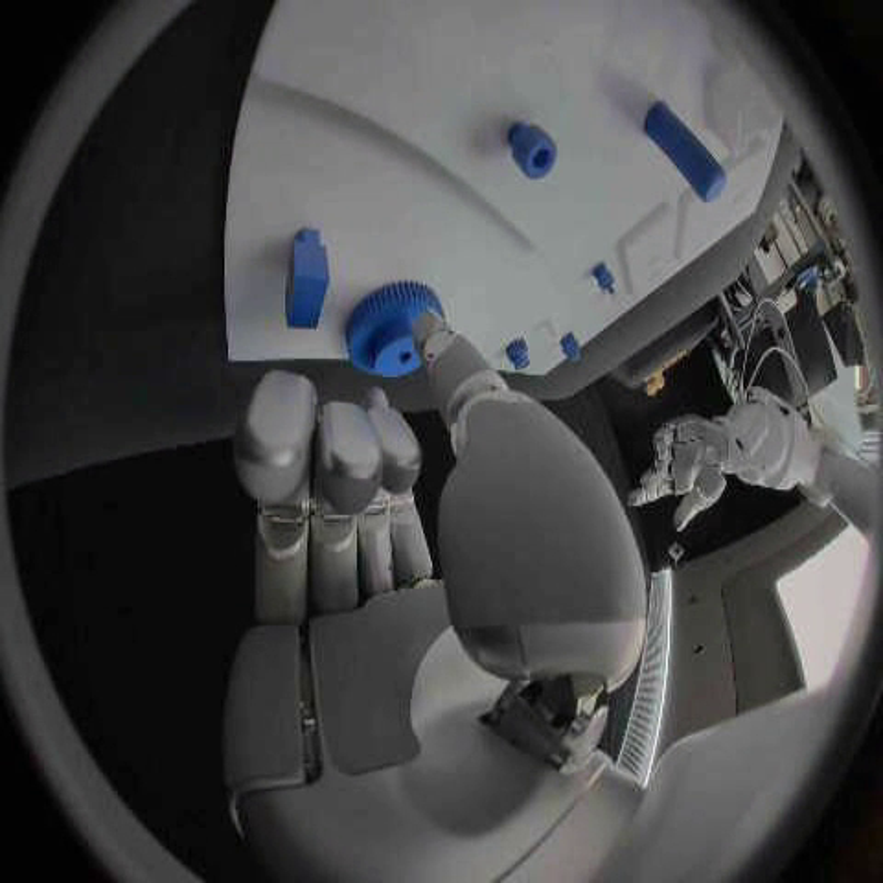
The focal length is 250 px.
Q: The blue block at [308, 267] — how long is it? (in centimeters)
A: around 3.0 cm
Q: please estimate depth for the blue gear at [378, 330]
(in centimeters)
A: It's 12.5 cm away.
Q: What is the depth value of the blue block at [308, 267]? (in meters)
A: Estimated at 0.068 m.
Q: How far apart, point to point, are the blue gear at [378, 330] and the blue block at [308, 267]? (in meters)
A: About 0.058 m apart.
